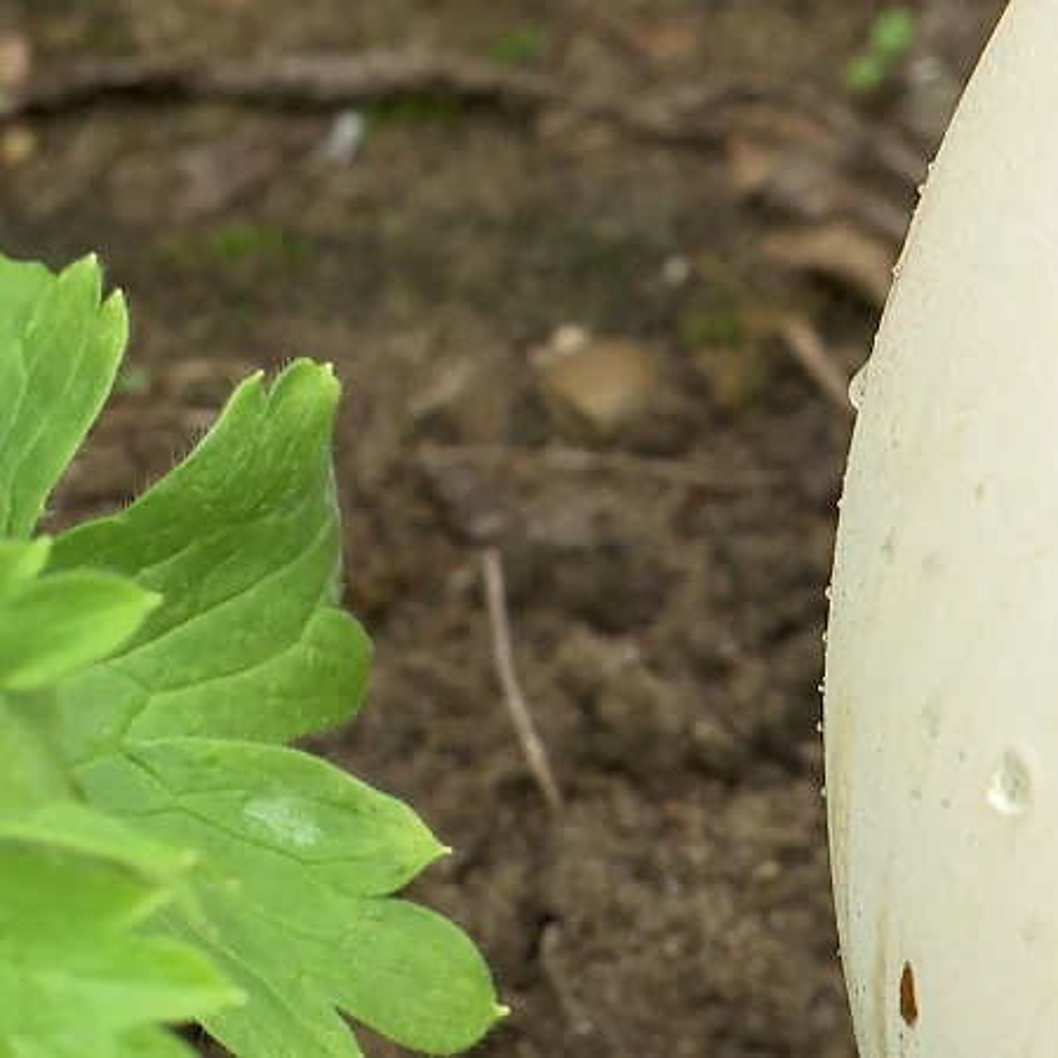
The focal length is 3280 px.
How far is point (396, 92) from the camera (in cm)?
26.4
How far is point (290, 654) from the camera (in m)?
0.151
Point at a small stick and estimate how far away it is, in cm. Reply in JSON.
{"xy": [603, 464], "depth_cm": 23.0}
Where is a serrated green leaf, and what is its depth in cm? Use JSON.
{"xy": [229, 584], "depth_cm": 15.0}
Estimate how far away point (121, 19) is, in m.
0.274
